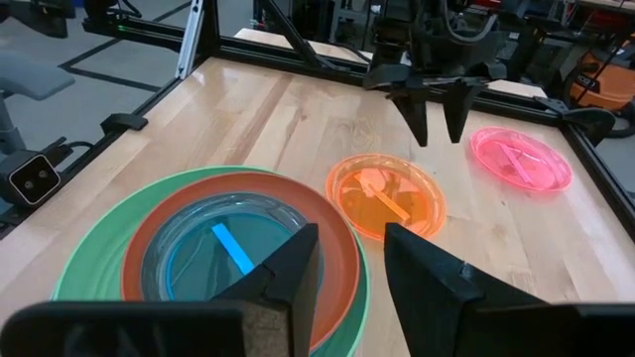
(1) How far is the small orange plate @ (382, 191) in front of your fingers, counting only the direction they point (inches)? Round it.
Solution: 12
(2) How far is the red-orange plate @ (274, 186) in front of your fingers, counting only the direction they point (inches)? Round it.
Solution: 9
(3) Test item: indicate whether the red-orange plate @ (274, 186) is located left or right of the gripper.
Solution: left
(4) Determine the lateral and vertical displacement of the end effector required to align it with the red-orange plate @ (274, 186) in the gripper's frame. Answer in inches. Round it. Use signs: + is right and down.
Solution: -2, +3
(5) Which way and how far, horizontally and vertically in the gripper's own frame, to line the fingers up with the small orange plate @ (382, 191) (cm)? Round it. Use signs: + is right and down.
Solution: +7, +11
